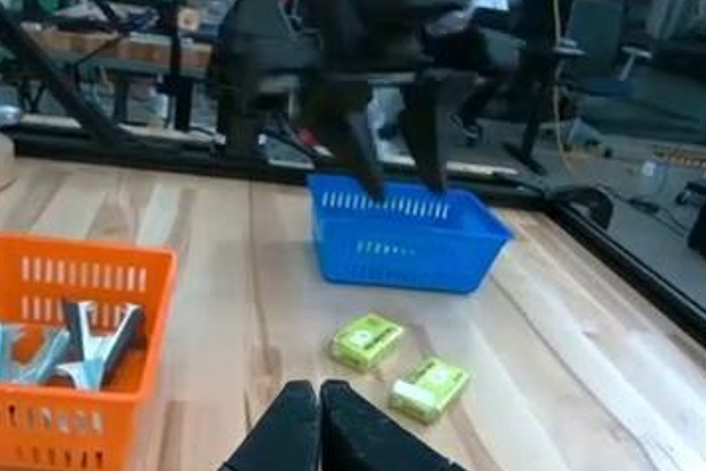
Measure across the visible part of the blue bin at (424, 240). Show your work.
True size ≈ 14.6 cm
Edges: (314, 226), (506, 243)
Apparent size = √((506 − 314)² + (243 − 226)²) = 193 px
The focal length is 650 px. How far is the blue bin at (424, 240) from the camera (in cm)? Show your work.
Depth = focal length × true size ÷ apparent size = 650 × 14.6 ÷ 193 = 49.2 cm
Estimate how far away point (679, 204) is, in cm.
370.5
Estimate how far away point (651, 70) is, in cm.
388.1
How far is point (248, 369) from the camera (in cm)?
39.4
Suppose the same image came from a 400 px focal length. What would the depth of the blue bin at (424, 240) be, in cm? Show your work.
Depth = focal length × true size ÷ apparent size = 400 × 14.6 ÷ 193 = 30.3 cm
